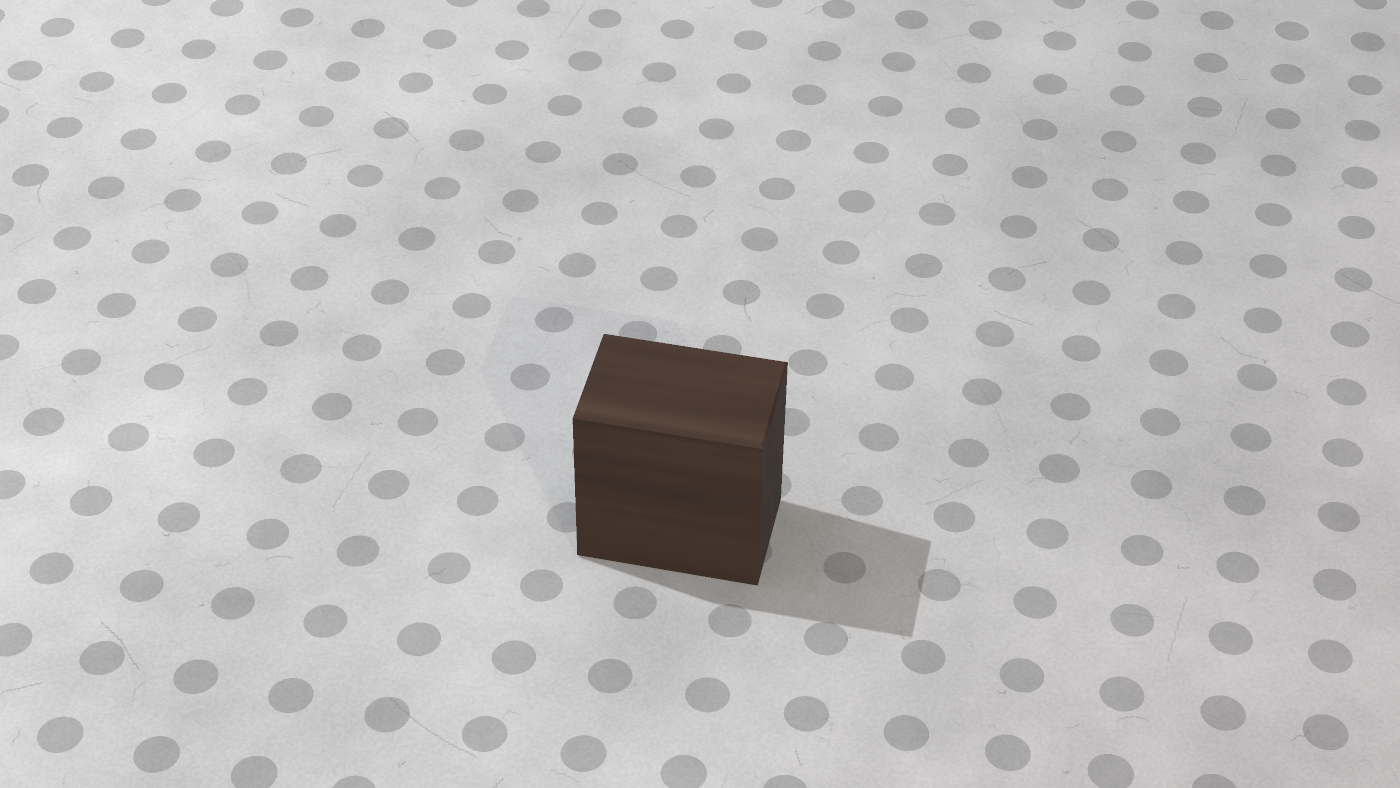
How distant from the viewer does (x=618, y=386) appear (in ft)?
1.718

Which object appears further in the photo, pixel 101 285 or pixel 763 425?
pixel 101 285

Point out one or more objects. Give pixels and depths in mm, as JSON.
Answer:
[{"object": "block", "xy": [679, 458], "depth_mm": 518}]

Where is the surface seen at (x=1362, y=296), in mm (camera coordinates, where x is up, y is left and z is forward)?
(25, -170, 616)

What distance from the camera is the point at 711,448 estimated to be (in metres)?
0.514

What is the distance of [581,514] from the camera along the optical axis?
1.762 ft

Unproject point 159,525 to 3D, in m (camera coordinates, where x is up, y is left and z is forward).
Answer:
(-0.030, 0.124, 0.553)

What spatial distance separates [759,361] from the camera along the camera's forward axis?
53.0cm

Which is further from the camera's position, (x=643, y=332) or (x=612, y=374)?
(x=643, y=332)

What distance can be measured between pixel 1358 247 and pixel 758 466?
0.672ft

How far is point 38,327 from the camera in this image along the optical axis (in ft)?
1.973

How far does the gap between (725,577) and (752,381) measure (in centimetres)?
4.7

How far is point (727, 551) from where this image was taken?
53.5 centimetres

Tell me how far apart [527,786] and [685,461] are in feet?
0.253

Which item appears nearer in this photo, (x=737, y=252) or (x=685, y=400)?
(x=685, y=400)

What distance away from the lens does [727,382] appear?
1.722ft

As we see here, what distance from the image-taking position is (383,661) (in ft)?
1.720

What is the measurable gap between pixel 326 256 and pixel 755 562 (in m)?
0.158
